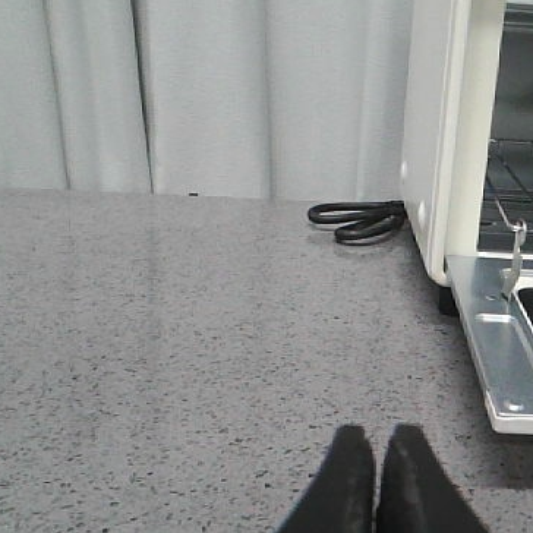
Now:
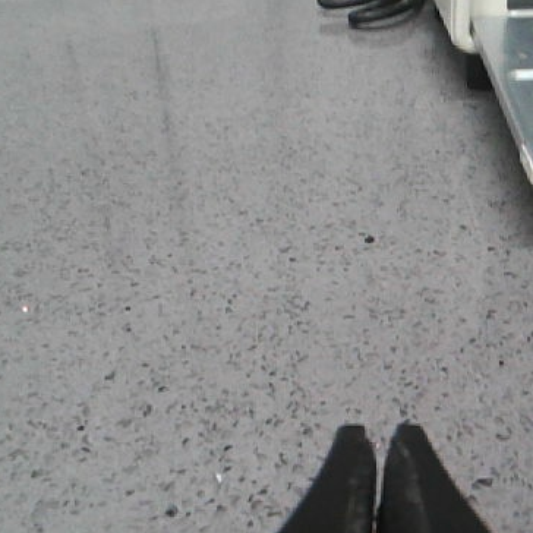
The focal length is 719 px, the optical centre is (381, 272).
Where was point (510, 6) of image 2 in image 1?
[480, 248]
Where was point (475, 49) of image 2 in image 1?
[447, 283]
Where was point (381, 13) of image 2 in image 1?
[364, 233]
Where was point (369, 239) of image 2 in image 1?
hidden
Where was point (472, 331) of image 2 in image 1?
out of view
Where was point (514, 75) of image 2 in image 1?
[481, 318]
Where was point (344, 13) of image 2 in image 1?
[331, 229]
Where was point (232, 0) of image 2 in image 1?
[229, 206]
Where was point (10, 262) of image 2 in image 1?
out of view
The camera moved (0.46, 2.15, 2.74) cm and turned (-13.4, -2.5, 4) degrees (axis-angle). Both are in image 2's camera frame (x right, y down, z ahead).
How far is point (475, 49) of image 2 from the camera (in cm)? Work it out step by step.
Match in image 1: (447, 283)
Lens distortion: small
With the camera's turn undone = (447, 283) rotated by (13.4, 2.5, -4) degrees = (476, 106)
Disparity in y = 106 − 49 = 57 px
Pixels from centre = 106 − 272 = -166 px
Depth = (focal length × move down − pixels from centre × move ahead) ÷ disparity = (719 × 2.15 − (-166) × 2.74) ÷ 57 = (1545.85 − (-454.84)) ÷ 57 = 2000.69 ÷ 57 = 35.1 cm
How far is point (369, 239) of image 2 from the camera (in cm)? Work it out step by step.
Match in image 1: hidden, so can't triangulate
Depth by eye ≈ 26.6 cm
